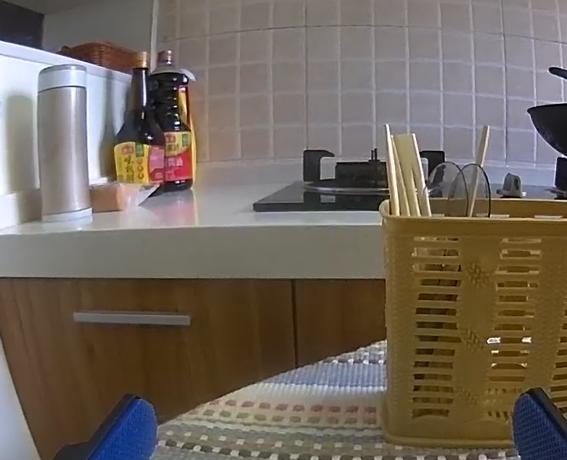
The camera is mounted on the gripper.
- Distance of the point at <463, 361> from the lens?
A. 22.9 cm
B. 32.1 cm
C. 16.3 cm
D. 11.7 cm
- A
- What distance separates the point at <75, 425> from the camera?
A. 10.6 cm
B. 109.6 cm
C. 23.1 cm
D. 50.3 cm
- D
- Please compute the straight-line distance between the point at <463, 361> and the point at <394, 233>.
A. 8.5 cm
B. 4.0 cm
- A
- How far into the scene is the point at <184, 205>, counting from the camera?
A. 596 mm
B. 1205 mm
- A
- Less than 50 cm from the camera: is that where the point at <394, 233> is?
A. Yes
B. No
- A
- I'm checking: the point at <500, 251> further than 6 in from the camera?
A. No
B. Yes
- B
